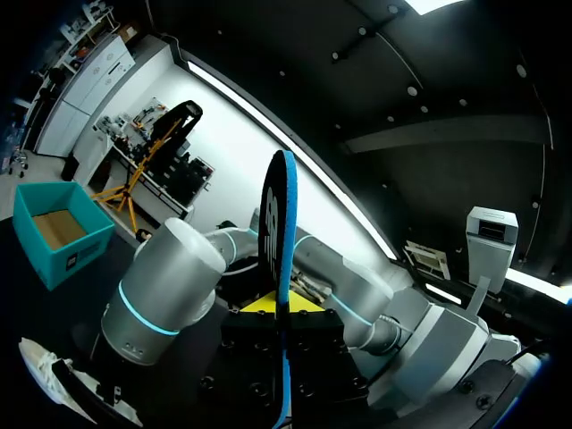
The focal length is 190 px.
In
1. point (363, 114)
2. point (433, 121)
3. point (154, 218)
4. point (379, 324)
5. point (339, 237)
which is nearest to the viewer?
point (379, 324)

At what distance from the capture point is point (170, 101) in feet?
7.714

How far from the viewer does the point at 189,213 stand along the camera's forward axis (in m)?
2.607

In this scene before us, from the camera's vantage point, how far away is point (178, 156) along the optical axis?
226.8 cm

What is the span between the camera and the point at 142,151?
6.654 ft

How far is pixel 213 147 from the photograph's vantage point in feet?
8.999

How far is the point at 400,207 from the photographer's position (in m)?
3.464

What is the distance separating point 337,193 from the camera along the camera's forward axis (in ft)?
11.244

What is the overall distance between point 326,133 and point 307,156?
1.940 ft

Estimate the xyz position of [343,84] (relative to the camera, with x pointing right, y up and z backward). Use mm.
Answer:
(779, 1779, -1940)

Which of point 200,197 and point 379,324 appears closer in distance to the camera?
point 379,324

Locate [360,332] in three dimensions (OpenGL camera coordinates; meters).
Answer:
(0.153, -0.229, -0.309)

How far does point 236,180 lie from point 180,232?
9.612 ft

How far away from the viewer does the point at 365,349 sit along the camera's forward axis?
362 mm

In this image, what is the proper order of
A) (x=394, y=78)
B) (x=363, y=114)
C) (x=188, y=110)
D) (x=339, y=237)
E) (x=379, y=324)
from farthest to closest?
(x=339, y=237)
(x=363, y=114)
(x=188, y=110)
(x=394, y=78)
(x=379, y=324)

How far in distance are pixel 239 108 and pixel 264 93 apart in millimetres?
540

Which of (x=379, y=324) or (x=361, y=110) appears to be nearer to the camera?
(x=379, y=324)

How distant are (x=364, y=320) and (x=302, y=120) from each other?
313.9 centimetres

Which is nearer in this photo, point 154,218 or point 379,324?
point 379,324

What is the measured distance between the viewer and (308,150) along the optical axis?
295.2 cm

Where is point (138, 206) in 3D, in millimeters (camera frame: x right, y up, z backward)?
(-2464, 210, -2501)

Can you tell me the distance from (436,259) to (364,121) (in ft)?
8.844

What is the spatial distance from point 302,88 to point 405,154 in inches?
75.94
